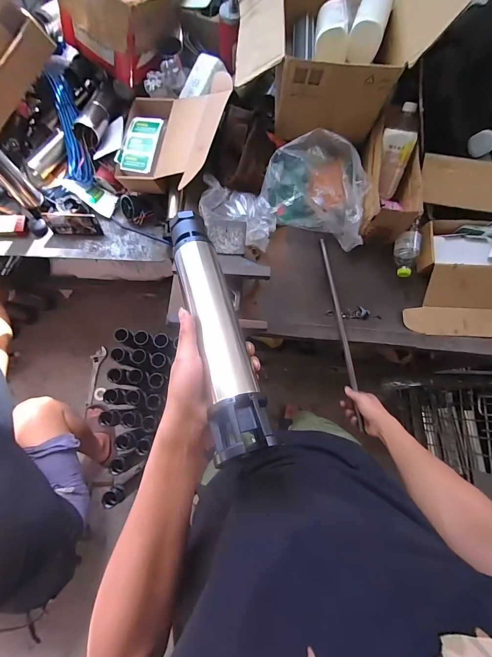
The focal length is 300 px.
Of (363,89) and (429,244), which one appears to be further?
(429,244)

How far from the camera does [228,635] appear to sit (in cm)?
18.7

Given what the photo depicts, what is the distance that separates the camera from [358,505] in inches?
12.97

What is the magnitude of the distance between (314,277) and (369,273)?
153 mm

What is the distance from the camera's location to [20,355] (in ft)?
4.985

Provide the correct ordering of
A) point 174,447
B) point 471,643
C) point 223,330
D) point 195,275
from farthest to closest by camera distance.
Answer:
point 195,275
point 223,330
point 174,447
point 471,643

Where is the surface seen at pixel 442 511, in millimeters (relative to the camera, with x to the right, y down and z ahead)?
(262, 243, 396)

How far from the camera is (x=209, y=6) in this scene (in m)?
0.899

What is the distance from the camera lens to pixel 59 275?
1.366 meters

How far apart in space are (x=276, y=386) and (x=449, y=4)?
1.341 meters

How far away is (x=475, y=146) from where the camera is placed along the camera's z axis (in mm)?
775

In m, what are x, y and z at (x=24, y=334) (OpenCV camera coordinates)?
(-1.140, 0.029, 1.531)

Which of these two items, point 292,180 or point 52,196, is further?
point 52,196

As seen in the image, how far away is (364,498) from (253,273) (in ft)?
1.430

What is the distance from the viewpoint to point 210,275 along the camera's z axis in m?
0.410

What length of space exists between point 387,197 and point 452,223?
20.4 centimetres

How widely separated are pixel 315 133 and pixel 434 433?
3.813 ft

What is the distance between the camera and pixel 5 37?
82.0cm

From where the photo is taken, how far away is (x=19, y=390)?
4.889 ft

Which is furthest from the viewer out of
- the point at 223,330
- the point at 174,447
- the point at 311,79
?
the point at 311,79

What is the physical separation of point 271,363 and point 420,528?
1223mm

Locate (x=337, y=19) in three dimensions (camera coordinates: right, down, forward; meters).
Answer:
(0.210, -0.706, 0.681)

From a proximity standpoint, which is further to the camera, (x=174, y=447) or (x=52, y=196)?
(x=52, y=196)
